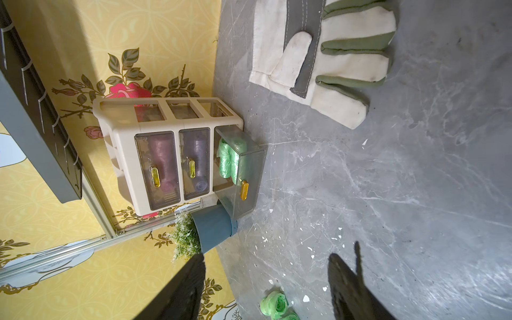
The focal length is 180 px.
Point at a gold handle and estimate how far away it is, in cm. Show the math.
Location: (153, 169)
Opposite edges: (152, 164), (157, 187)
Size in pixels = sqrt((157 - 152)^2 + (187 - 164)^2) = 24 px
Physical size: about 4.9 cm
Distance from the camera = focal length * physical size / size in pixels = 180 * 4.9 / 24 = 36.8 cm
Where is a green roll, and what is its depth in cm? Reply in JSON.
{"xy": [272, 304], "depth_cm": 43.1}
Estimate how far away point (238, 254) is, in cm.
65.9
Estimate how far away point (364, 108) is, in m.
0.207
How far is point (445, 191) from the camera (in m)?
0.171
